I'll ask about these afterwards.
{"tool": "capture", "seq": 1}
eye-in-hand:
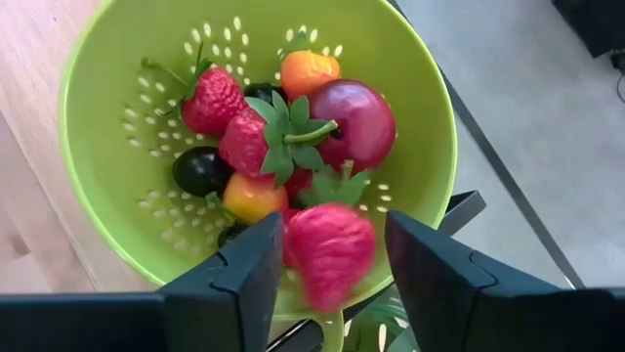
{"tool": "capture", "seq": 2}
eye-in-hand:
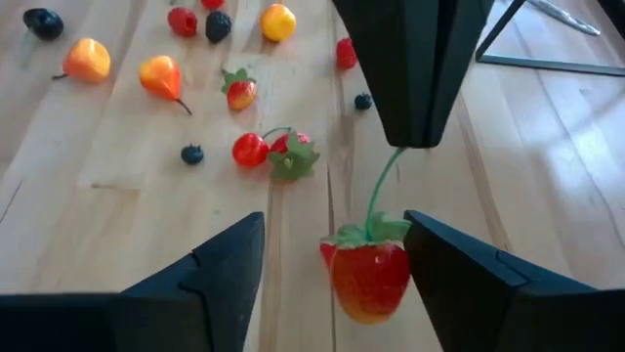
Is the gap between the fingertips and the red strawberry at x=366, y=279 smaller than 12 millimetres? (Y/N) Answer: N
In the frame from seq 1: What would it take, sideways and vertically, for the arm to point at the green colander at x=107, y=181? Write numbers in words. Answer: Left by eighty-three millimetres; up by fourteen millimetres
